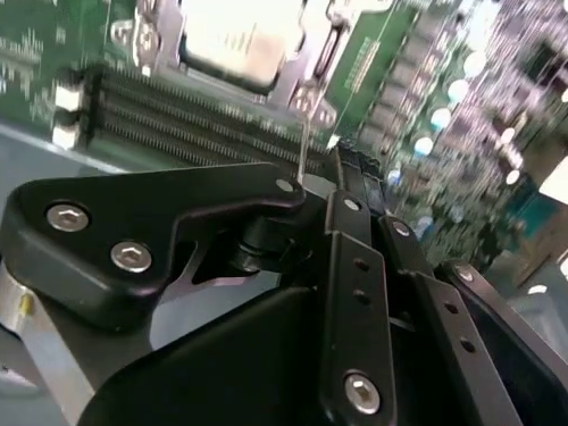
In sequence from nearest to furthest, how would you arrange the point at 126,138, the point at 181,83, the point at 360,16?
the point at 360,16 → the point at 181,83 → the point at 126,138

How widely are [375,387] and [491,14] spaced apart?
6.37 inches

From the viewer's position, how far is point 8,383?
0.456 feet

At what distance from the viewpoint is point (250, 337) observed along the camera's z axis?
73mm

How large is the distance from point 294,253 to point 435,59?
0.12 meters

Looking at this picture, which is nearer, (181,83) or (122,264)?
(122,264)

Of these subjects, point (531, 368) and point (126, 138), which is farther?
point (126, 138)

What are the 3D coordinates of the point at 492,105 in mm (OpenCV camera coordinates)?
(91, -47, 190)

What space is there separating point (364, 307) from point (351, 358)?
0.045 feet

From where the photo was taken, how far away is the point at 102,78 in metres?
0.20

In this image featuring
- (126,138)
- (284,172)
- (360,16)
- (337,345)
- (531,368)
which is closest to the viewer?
(337,345)

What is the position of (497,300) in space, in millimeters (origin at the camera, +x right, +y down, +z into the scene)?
(53, 22, 108)

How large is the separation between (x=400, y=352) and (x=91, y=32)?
0.18 m

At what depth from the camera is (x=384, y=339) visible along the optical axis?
74mm

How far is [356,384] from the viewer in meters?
0.06

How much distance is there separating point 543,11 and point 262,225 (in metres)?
0.15

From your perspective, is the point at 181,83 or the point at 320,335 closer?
the point at 320,335

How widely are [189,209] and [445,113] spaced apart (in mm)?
137

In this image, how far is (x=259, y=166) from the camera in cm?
11.4

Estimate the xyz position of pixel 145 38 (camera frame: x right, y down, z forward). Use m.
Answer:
(-0.057, -0.072, 0.188)

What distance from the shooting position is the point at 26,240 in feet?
0.23

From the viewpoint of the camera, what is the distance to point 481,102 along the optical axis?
19.0 centimetres

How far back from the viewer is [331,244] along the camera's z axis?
94mm
